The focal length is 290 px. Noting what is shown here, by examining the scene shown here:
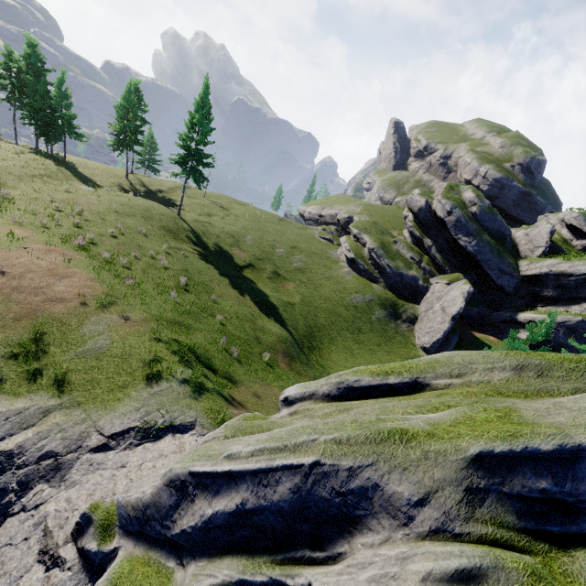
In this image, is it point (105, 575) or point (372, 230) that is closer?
point (105, 575)

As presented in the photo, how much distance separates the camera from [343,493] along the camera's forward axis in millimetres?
4191

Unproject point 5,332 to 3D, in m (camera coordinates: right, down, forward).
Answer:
(-12.03, 1.67, 12.28)

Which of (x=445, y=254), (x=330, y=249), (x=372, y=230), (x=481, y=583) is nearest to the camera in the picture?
(x=481, y=583)

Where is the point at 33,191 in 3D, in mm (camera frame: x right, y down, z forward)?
(-23671, -9226, 26719)

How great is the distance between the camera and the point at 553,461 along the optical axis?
352cm

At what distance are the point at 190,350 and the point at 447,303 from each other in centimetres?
2996

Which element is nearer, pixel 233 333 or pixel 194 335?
pixel 194 335

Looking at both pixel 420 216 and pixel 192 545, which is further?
pixel 420 216

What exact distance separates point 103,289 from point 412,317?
34.1 m

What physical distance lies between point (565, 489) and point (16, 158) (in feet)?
152

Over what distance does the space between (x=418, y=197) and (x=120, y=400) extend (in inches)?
1711

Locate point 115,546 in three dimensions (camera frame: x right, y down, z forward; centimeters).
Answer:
(-380, 543, 629)

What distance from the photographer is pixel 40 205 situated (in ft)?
81.4

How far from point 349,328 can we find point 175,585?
29.8 m

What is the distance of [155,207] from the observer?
35281 mm

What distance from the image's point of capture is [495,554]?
3234mm

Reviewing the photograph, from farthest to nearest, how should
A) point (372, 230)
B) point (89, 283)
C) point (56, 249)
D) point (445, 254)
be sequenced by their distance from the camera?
point (372, 230) → point (445, 254) → point (56, 249) → point (89, 283)

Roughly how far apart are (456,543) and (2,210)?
30.1 metres

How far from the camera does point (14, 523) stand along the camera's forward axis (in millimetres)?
8078

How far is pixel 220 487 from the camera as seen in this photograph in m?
5.13

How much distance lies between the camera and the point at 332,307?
3522cm

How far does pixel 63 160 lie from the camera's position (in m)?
37.5
